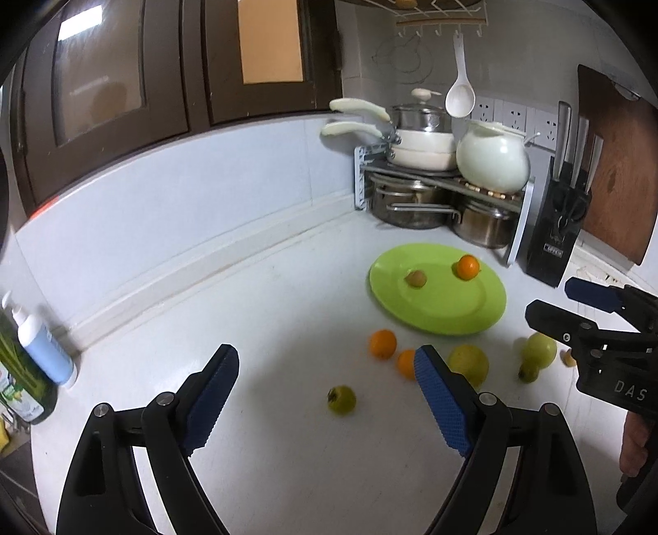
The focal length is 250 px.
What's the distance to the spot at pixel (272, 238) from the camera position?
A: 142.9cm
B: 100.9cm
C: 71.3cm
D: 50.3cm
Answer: D: 50.3cm
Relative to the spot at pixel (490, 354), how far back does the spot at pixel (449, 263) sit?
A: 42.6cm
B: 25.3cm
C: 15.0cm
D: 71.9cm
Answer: C: 15.0cm
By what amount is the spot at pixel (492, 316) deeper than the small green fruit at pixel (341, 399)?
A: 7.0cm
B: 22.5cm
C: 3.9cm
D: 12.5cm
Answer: A: 7.0cm
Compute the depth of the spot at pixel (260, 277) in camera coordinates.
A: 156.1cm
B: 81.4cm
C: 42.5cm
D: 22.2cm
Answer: C: 42.5cm
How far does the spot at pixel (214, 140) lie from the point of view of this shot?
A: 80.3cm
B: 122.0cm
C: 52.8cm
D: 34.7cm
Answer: D: 34.7cm
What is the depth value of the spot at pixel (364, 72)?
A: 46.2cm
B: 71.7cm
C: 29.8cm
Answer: A: 46.2cm
